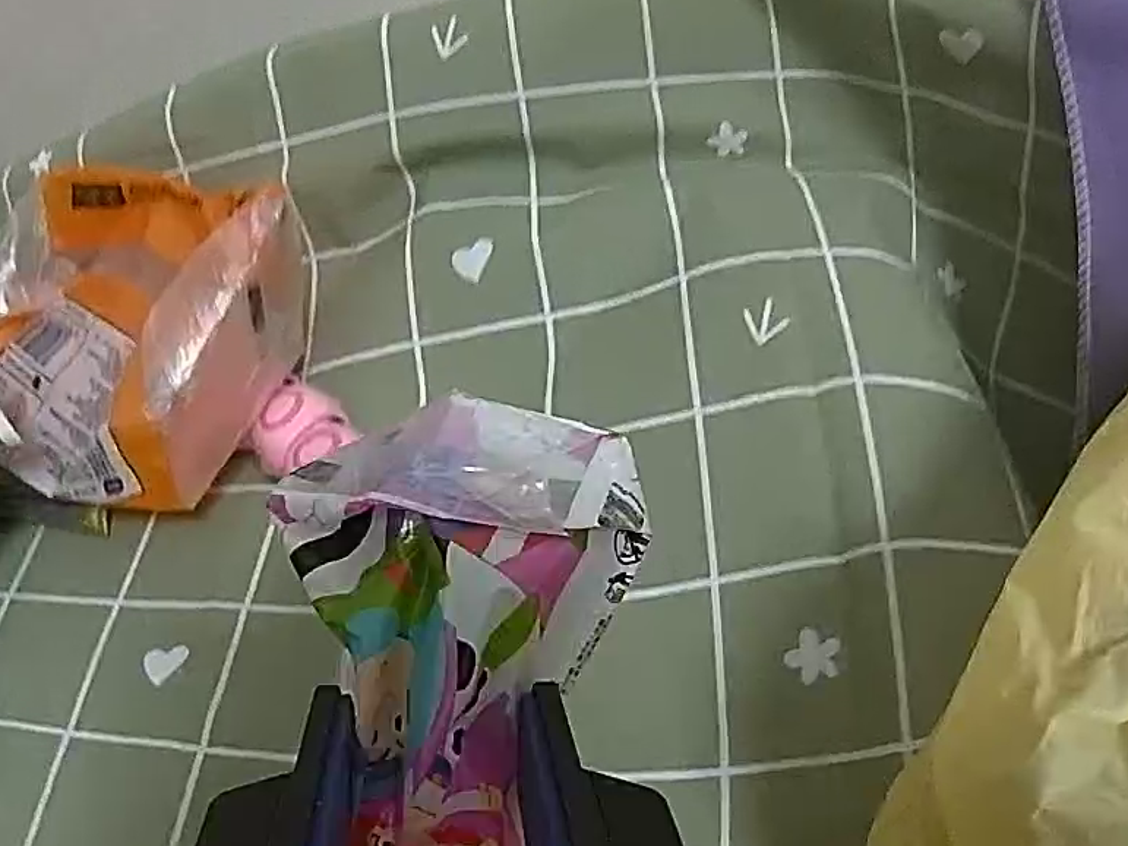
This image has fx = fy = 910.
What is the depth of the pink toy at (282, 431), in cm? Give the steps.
Physical size: about 3.3 cm
Edge pixels: (251, 450), (336, 401)
Apparent size = sqrt((336 - 251)^2 + (450 - 401)^2) = 98 px
Depth = focal length * physical size / apparent size = 910 * 3.3 / 98 = 30.6 cm
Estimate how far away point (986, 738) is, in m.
0.117
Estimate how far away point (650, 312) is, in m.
0.272
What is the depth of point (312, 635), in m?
0.266
